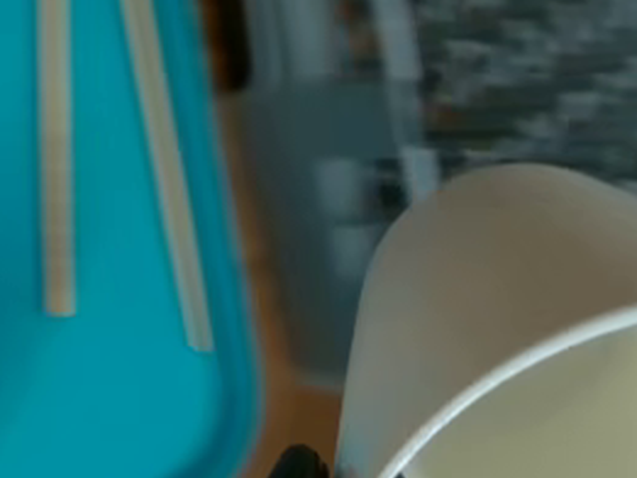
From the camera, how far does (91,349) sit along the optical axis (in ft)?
1.099

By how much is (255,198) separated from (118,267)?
0.084 metres

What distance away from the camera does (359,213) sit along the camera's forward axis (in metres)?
0.359

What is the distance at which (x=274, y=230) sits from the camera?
39.7 centimetres

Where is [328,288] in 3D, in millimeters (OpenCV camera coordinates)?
(5, 24, 389)

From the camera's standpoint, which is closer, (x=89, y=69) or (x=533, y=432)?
(x=533, y=432)

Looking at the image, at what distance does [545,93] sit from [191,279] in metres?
0.312

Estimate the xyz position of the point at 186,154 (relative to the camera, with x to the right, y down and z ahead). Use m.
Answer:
(-0.059, -0.038, 0.356)

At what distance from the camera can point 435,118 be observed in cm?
47.3

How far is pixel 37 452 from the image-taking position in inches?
12.66

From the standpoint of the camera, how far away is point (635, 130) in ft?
2.135

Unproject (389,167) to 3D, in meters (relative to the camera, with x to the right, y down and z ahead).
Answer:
(0.030, -0.031, 0.339)

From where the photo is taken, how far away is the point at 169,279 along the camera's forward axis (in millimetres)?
361

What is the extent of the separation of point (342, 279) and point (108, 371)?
0.114 m

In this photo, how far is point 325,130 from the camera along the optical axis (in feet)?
1.159

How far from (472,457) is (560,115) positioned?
47.4 cm

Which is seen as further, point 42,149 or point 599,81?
point 599,81

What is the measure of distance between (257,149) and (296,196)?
30 millimetres

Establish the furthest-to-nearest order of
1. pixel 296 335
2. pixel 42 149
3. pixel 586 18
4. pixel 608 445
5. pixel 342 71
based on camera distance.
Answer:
pixel 586 18 > pixel 296 335 > pixel 342 71 > pixel 42 149 > pixel 608 445

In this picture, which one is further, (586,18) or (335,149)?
(586,18)

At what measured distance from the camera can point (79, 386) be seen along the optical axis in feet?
1.091

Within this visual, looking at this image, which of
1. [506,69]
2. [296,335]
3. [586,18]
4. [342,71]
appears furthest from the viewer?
[586,18]

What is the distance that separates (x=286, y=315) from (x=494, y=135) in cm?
19.8
